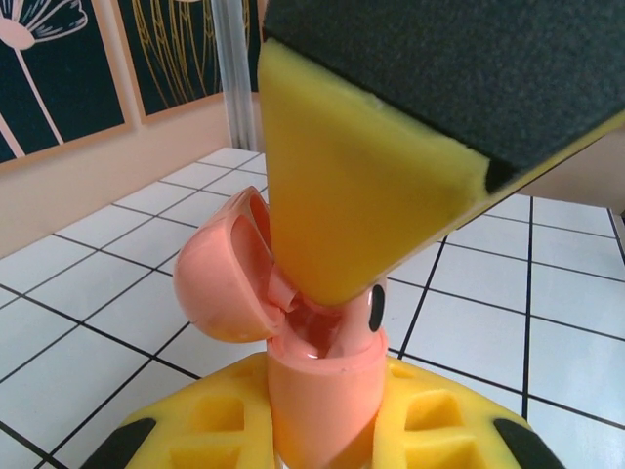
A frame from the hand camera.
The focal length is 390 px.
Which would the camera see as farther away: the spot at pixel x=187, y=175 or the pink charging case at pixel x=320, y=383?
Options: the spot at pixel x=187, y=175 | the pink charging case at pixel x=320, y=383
the spot at pixel x=187, y=175
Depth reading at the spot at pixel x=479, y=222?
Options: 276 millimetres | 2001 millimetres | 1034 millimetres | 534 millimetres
534 millimetres
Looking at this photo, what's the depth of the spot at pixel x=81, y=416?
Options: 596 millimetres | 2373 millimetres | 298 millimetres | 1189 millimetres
298 millimetres
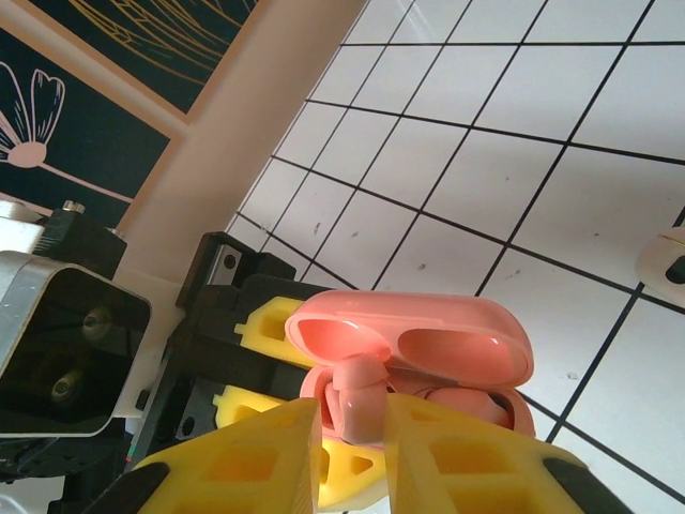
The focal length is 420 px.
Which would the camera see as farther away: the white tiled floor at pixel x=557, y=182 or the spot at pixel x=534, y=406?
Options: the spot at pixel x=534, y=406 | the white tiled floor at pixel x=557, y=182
the white tiled floor at pixel x=557, y=182
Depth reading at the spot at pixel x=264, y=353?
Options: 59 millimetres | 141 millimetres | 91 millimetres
141 millimetres
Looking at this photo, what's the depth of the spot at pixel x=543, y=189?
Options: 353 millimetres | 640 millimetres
353 millimetres
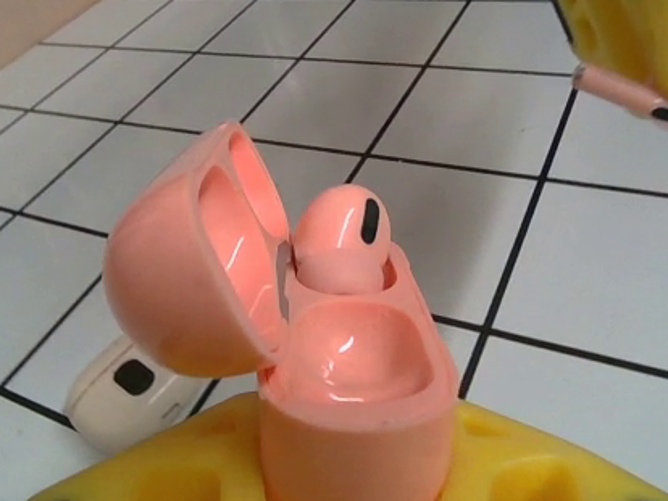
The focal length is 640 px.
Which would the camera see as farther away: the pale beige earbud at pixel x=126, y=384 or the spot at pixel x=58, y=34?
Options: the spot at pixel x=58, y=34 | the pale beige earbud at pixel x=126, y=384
the spot at pixel x=58, y=34
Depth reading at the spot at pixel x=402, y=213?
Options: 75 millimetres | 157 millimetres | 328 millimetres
328 millimetres
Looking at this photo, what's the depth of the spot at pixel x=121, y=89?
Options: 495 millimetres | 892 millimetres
495 millimetres
